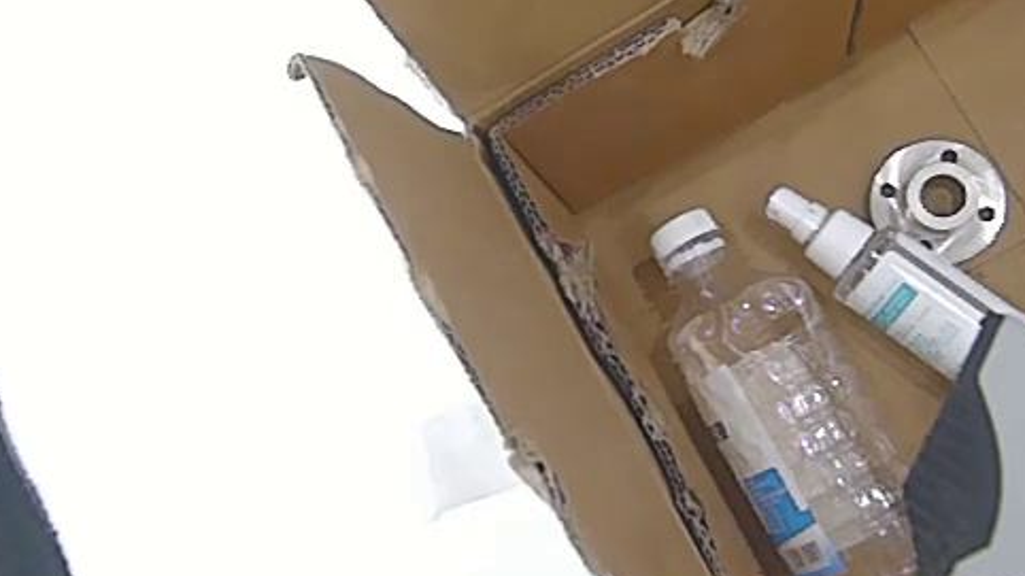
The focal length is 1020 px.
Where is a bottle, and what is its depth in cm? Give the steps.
Position in the image: (802, 441)
Edge pixels: (725, 456), (857, 389)
Span in the image = sqrt((857 - 725)^2 + (456 - 389)^2) = 148 px
Physical span ≈ 6.0 cm
Distance from the camera = focal length * physical span / span in the image = 1020 * 6.0 / 148 = 41.4 cm
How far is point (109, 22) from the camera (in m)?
0.586
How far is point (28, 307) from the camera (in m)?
0.575
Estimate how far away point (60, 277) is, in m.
0.572
